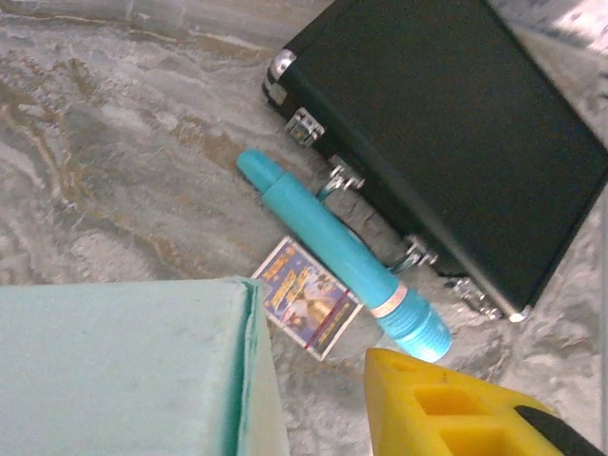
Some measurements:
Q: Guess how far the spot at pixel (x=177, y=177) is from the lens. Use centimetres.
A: Approx. 29.7cm.
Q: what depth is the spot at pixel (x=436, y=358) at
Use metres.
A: Approx. 0.309m.
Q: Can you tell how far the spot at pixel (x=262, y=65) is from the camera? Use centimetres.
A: Approx. 32.8cm.
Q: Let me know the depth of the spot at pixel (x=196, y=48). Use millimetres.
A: Approx. 311mm.
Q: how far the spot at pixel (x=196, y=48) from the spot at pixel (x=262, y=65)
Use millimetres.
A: Approx. 57mm.
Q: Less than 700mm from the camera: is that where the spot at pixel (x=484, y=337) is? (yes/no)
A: Yes.
